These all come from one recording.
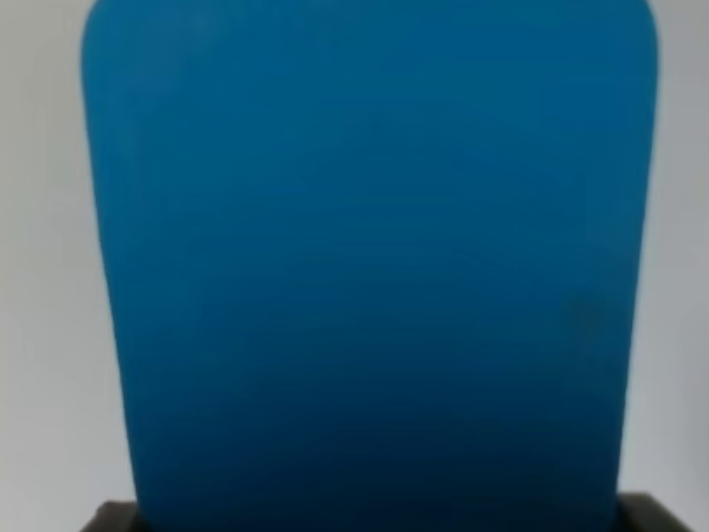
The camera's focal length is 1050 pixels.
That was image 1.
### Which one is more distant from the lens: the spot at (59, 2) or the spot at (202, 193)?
spot at (59, 2)

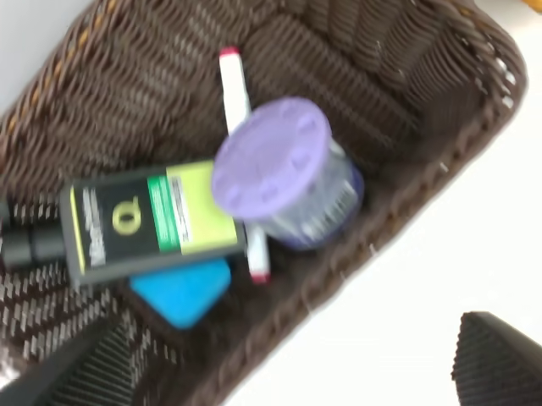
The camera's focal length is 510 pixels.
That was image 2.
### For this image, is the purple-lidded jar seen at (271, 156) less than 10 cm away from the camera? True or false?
False

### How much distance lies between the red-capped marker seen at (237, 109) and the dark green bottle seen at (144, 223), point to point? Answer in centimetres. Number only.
9.2

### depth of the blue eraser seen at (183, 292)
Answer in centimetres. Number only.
30.7

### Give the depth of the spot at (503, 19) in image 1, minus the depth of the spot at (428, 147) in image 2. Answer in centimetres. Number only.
-16.6

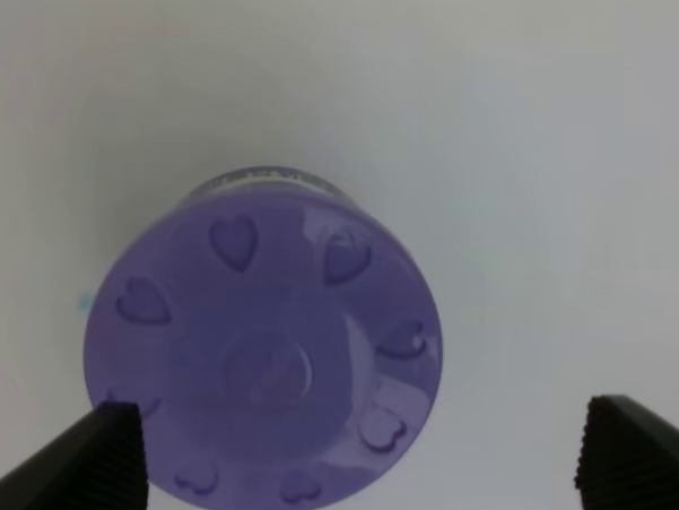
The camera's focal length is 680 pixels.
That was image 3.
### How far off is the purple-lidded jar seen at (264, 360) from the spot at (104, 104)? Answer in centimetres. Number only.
8.0

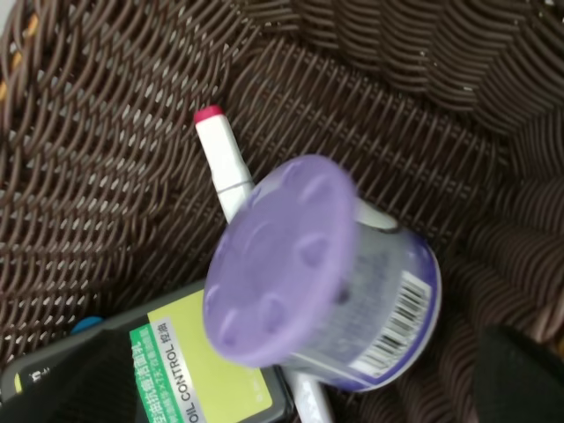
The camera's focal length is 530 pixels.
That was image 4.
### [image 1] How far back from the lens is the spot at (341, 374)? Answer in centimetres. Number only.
11.5

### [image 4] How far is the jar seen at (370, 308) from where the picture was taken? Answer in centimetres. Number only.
14.0

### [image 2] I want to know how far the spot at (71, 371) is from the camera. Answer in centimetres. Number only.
9.4

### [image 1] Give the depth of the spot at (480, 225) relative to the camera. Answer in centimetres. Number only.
11.0

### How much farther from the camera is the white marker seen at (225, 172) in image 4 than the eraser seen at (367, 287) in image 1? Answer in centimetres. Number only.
10.6

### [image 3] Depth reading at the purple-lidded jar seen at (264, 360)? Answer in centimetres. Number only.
13.3

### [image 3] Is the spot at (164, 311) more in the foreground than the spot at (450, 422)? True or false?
True

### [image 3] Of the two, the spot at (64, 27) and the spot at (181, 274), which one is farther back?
spot at (64, 27)

